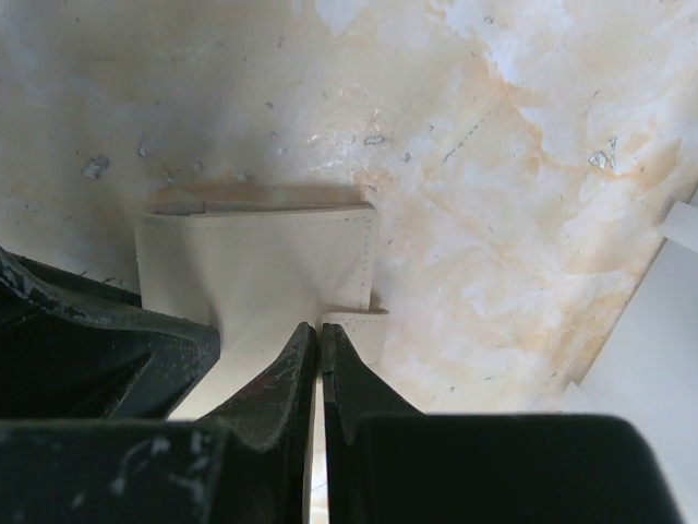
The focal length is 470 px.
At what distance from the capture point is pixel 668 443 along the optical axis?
17.7cm

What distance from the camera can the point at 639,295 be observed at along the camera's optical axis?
20.6 cm

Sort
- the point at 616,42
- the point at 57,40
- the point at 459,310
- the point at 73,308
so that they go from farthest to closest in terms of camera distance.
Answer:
the point at 459,310 > the point at 616,42 > the point at 57,40 > the point at 73,308

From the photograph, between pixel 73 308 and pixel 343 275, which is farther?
pixel 343 275

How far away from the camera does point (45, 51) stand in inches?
4.85

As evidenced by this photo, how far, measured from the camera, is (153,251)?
0.451 ft

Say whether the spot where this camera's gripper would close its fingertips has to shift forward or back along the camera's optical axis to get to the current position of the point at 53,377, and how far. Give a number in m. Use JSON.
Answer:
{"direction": "back", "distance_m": 0.060}

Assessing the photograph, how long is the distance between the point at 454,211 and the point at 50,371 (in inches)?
5.22

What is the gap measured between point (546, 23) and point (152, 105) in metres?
0.12

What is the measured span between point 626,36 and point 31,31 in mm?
179

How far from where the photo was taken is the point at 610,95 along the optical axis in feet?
0.54

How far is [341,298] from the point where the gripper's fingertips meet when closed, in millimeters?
16

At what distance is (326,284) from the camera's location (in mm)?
156

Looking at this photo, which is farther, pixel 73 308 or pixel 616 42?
pixel 616 42

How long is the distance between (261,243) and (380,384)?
6.7cm

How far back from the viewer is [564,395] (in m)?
0.23

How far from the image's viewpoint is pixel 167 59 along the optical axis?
130mm

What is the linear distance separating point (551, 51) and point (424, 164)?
0.174 feet

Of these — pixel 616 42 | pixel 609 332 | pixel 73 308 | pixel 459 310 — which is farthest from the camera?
pixel 609 332

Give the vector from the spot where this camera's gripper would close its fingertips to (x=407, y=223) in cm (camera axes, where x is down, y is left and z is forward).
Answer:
(-3.5, -2.9, 2.1)

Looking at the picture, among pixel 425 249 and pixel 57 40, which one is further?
pixel 425 249

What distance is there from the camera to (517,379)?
21.8 cm

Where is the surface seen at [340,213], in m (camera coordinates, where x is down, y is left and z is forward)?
(-0.015, 0.003, 0.147)

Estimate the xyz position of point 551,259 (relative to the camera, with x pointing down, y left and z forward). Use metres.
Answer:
(-0.001, -0.081, 0.191)

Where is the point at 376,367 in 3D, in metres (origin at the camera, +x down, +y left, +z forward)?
(0.043, -0.011, 0.192)

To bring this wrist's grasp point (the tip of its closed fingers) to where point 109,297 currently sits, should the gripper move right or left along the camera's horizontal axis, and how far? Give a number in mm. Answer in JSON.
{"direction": "left", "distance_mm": 63}

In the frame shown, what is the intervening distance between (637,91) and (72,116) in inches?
7.22
